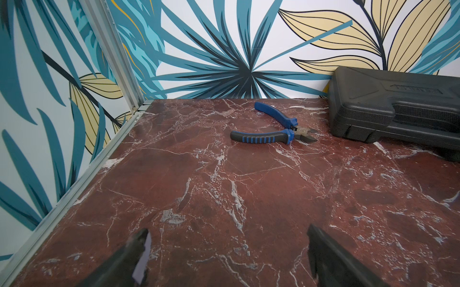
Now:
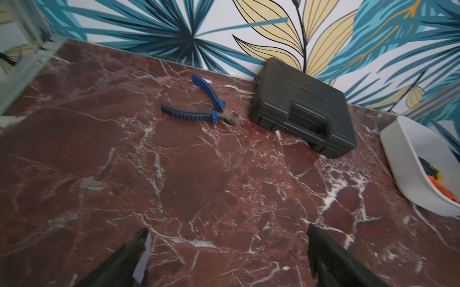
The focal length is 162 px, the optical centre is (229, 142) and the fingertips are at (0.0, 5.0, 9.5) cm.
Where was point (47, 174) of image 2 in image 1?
[134, 207]
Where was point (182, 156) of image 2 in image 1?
[261, 182]
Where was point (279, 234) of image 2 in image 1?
out of view
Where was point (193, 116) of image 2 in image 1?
[264, 137]
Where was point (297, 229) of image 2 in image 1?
out of view
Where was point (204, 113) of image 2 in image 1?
[276, 133]
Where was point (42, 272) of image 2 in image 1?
out of view
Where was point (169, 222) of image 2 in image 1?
[261, 269]
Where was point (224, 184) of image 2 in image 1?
[325, 215]
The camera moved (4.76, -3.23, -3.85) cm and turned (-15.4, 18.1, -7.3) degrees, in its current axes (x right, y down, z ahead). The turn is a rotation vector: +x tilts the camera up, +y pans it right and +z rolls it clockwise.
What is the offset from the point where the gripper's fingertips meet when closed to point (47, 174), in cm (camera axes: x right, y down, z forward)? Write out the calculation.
In image 1: (134, 207)
Lens distortion: small, but non-square pixels can throw off triangulation
Depth by eye ~ 21.0 cm
Right of the camera ~ -23.8 cm
Down from the camera ~ 3.9 cm
Offset = (right, down, depth) - fingertips = (-23.8, 3.9, 21.0) - (0.0, 5.0, 9.5) = (-23.8, -1.1, 11.5) cm
Between the fingers? no
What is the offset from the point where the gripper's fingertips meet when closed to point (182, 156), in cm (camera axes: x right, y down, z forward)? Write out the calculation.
In image 1: (261, 182)
Lens distortion: small
Corrected for the turn = (261, 182) rotated by (15.4, -18.1, 7.3) degrees = (207, 138)
Shift in x = 207 - 182 = 25 px
Pixels from centre = 207 - 229 = -22 px
Depth = (focal length * move right - pixels from centre * move ahead) / shift = (162 * 4.76 - (-22) * (-3.85)) / 25 = (771.12 - 84.7) / 25 = 686.42 / 25 = 27.5 cm
Right of the camera ~ -8.0 cm
Down from the camera ~ 2.2 cm
Offset = (right, down, depth) - fingertips = (-8.0, 2.2, 27.5) - (0.0, 5.0, 9.5) = (-8.0, -2.8, 18.0) cm
Between the fingers? no
